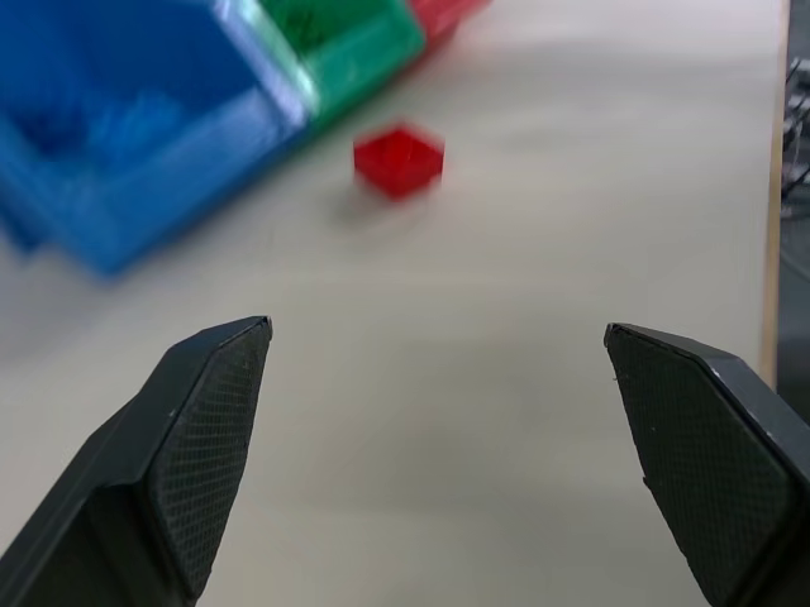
Width-wise, the red block at pixel [399, 158] comes in at 4.1 cm.
